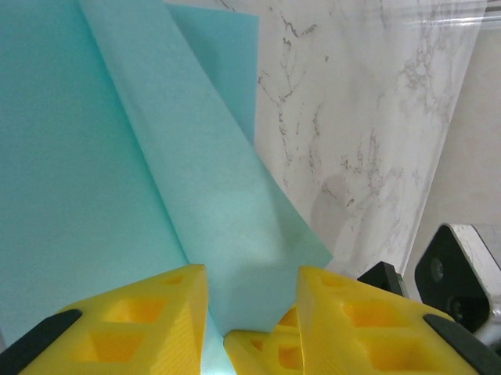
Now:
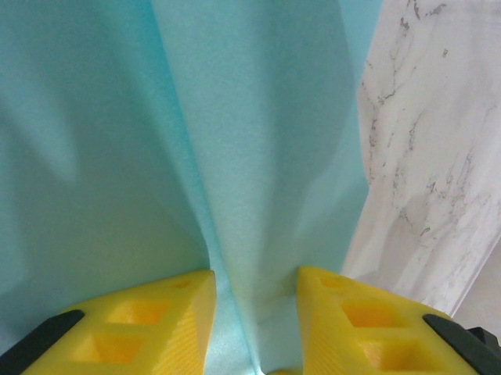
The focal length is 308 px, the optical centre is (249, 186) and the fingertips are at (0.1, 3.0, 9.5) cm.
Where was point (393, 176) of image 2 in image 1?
[308, 157]
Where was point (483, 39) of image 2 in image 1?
[356, 45]
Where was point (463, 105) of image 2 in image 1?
[354, 96]
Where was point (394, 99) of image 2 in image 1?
[293, 97]
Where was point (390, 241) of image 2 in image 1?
[319, 212]
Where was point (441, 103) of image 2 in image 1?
[335, 96]
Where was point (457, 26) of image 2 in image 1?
[331, 38]
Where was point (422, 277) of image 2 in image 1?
[359, 245]
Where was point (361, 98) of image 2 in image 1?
[265, 99]
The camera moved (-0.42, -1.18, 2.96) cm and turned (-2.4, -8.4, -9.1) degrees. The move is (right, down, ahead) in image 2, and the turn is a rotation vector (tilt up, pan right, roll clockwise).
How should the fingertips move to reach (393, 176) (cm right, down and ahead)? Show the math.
Same point in image 1: (308, 157)
Lens distortion: small
Without the rotation = (308, 157) rotated by (2.4, 8.4, 9.1) degrees = (362, 156)
Disparity in x = 362 - 393 = -31 px
Pixels from centre = 362 - 249 = 113 px
Depth = (focal length · move right - pixels from centre · move ahead) / disparity = (308 · (-0.42) - 113 · 2.96) / (-31) = (-129.36 - 334.48) / (-31) = -463.84 / (-31) = 15.0 cm
Right of the camera = (x - centre x) · depth / focal length = (393 - 249) · 15.0 / 308 = 7.0 cm
Down from the camera = (y - centre y) · depth / focal length = (176 - 186) · 15.0 / 308 = -0.5 cm
From the fingertips = (right, down, depth) - fingertips = (7.0, -0.5, 15.0) - (0.1, 3.0, 9.5) = (6.9, -3.5, 5.5) cm
Between the fingers? no
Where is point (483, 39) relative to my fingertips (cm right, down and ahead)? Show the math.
Same point in image 1: (356, 45)
Lens distortion: small
Without the rotation = (356, 45) rotated by (2.4, 8.4, 9.1) degrees = (437, 43)
Disparity in x = 437 - 483 = -46 px
Pixels from centre = 437 - 249 = 188 px
Depth = (focal length · move right - pixels from centre · move ahead) / disparity = (308 · (-0.42) - 188 · 2.96) / (-46) = (-129.36 - 556.48) / (-46) = -685.84 / (-46) = 14.9 cm
Right of the camera ≈ 11.5 cm
Down from the camera ≈ -7.2 cm
From the fingertips = (right, down, depth) - fingertips = (11.5, -7.2, 14.9) - (0.1, 3.0, 9.5) = (11.4, -10.2, 5.4) cm
Between the fingers? no
